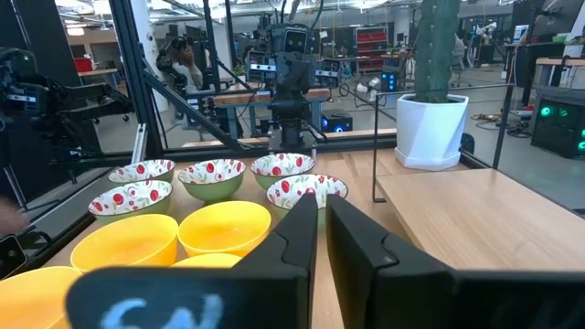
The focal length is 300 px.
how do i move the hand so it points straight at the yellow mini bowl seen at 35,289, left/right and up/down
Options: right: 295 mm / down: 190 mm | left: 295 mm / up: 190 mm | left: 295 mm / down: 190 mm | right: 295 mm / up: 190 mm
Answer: left: 295 mm / down: 190 mm
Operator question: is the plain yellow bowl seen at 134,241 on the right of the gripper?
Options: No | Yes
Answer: No
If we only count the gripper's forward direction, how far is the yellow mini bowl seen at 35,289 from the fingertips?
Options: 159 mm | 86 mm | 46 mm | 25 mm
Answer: 159 mm
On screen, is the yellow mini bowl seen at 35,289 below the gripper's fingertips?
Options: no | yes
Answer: yes
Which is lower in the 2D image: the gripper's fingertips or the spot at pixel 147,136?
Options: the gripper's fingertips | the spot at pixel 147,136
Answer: the gripper's fingertips
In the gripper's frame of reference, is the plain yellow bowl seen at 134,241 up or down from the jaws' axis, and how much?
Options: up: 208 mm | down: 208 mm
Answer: down: 208 mm
